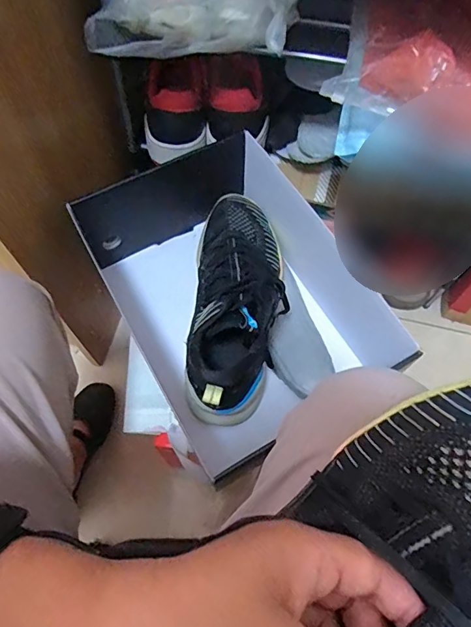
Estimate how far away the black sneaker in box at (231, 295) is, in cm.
50.9
